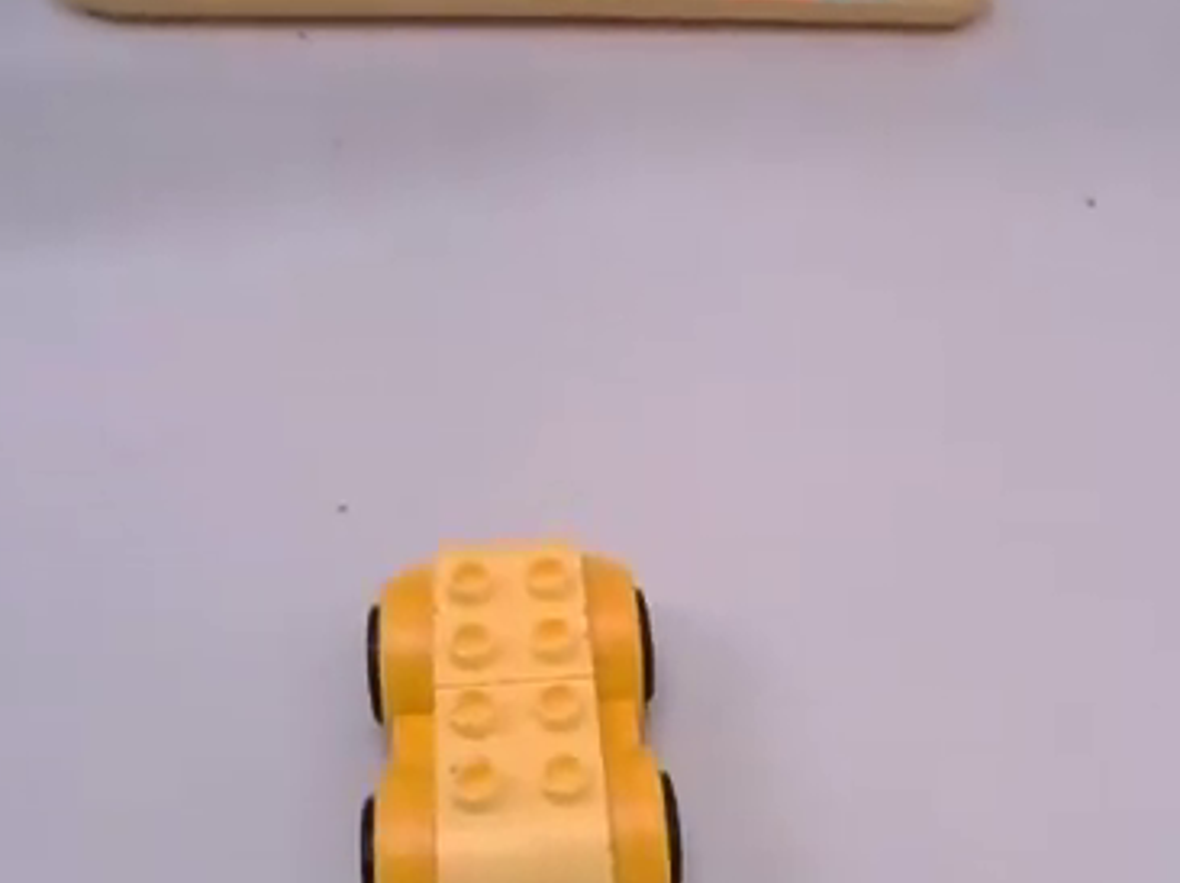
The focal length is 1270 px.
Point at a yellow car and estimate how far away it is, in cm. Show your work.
Pixel: (520, 762)
Edge pixels: (382, 762), (659, 762)
Size in pixels = 659 - 382 = 277 px
Actual size ≈ 5.5 cm
Distance = focal length × actual size / size in pixels = 1270 × 5.5 / 277 = 25.2 cm
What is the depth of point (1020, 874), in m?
0.277
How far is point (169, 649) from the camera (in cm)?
29.1
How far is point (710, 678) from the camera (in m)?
0.303
